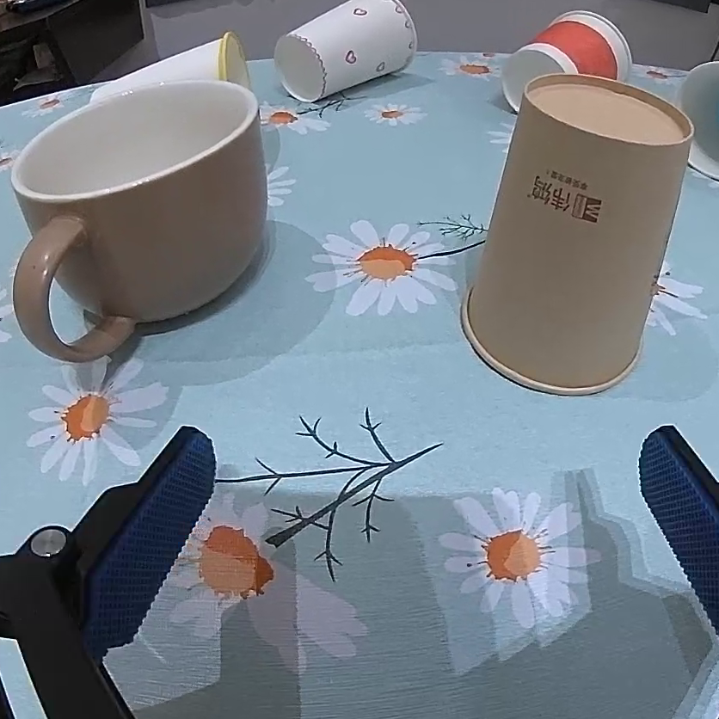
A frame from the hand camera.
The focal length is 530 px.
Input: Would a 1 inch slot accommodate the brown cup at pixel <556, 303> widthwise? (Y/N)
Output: N.
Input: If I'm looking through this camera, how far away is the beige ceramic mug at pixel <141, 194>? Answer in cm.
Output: 13.8
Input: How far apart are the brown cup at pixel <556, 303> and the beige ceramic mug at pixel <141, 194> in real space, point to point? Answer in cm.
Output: 12.7
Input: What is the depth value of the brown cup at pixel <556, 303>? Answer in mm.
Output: 153
